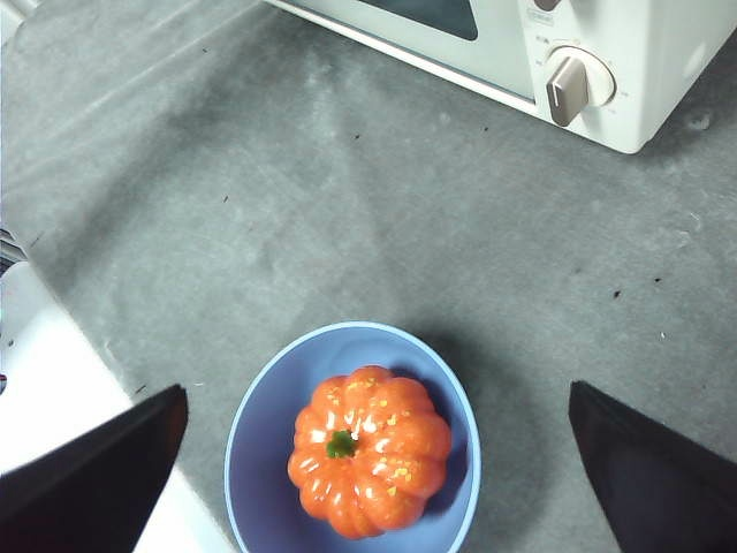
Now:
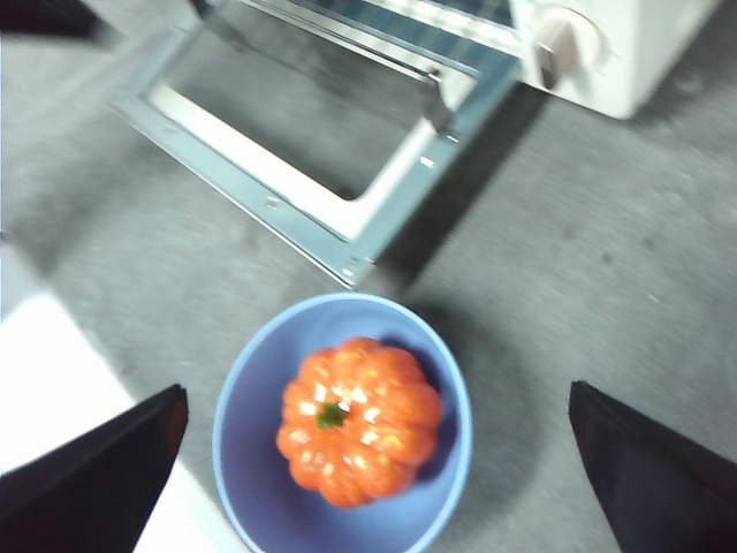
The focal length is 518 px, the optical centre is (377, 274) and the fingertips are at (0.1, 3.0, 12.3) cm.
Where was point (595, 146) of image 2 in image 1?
[604, 182]
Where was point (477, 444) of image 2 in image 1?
[486, 477]
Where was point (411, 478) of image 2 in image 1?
[420, 511]
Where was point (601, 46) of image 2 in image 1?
[611, 85]
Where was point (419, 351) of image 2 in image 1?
[430, 382]
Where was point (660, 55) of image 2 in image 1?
[670, 96]
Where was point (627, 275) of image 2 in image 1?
[636, 312]
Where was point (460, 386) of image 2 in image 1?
[469, 418]
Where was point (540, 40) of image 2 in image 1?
[551, 78]
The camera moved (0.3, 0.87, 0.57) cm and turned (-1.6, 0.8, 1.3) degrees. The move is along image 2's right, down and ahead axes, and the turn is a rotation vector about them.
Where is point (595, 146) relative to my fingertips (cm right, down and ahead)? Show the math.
Same point in image 1: (604, 182)
Lens distortion: small
Without the rotation = (604, 182) rotated by (1.6, -0.8, -1.3) degrees = (594, 163)
Parallax in y = 163 - 146 = 17 px
Pixels from centre = 163 - 274 = -111 px
Depth = (focal length * move down - pixels from centre * move ahead) / parallax = (518 * 0.87 - (-111) * 0.57) / 17 = (450.66 - (-63.27)) / 17 = 513.93 / 17 = 30.2 cm
Right of the camera = (x - centre x) * depth / focal length = (595 - 377) * 30.2 / 518 = 12.7 cm
Down from the camera = (y - centre y) * depth / focal length = (146 - 274) * 30.2 / 518 = -7.5 cm
From the fingertips = (right, down, depth) - fingertips = (12.7, -7.5, 30.2) - (0.1, 3.0, 12.3) = (12.6, -10.5, 17.9) cm
Between the fingers? no
